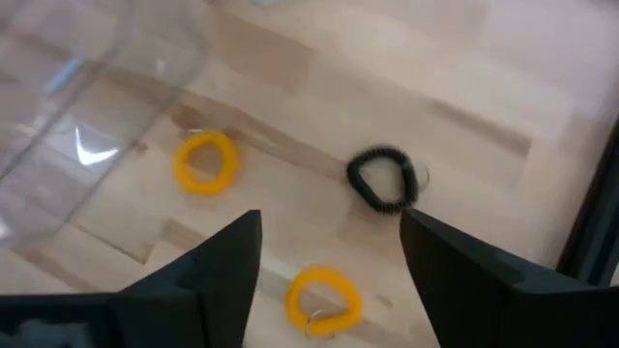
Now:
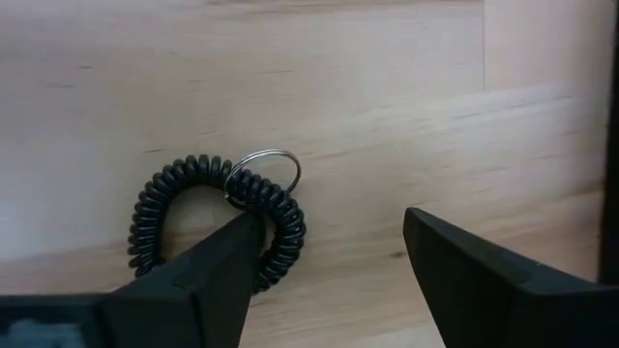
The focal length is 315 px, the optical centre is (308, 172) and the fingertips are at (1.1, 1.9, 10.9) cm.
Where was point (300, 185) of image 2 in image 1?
[428, 186]
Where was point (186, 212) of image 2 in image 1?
[371, 172]
